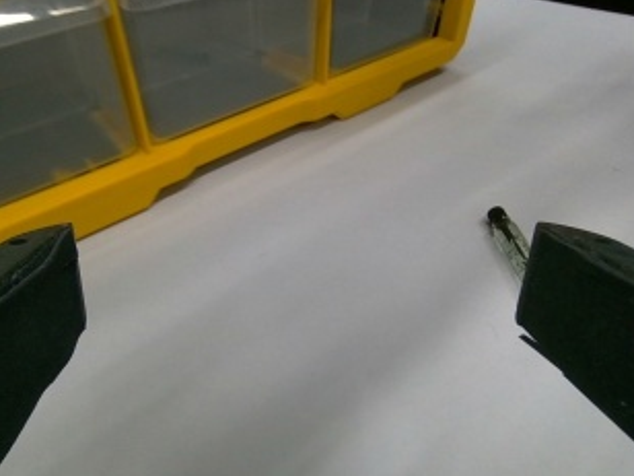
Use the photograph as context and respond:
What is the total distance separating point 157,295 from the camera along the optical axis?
0.600 ft

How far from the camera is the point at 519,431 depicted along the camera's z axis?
5.97 inches

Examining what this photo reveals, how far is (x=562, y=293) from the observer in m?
0.081

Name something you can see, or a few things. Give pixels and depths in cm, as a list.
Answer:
- vial [509,238]: 21.4 cm

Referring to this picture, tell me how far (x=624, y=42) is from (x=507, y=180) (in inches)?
10.48

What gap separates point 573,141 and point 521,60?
127 millimetres

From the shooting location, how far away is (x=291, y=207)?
23.1 centimetres

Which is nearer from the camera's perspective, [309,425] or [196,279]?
[309,425]

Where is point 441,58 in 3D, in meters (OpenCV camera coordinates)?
(0.090, -0.132, 0.339)

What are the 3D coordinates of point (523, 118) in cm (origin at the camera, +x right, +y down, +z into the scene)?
(13.5, -7.8, 30.8)

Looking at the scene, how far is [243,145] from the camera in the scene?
253 mm

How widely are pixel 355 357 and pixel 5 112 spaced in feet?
0.551

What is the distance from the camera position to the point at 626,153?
280 millimetres

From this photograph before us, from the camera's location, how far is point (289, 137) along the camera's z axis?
0.920ft

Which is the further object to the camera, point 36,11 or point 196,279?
point 196,279

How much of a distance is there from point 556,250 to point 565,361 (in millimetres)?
19

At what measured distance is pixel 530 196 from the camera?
9.66 inches

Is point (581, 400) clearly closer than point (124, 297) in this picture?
Yes
